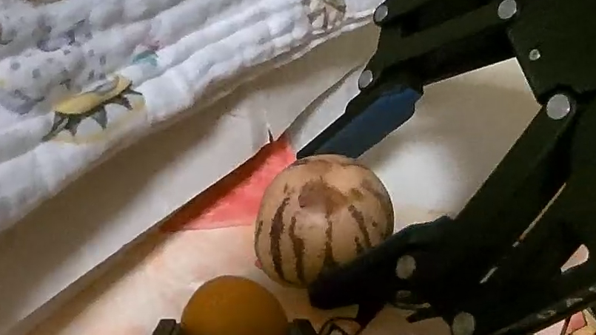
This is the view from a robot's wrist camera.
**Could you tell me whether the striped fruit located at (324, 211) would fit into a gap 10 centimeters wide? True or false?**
True

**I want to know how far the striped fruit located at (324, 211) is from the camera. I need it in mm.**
184 millimeters

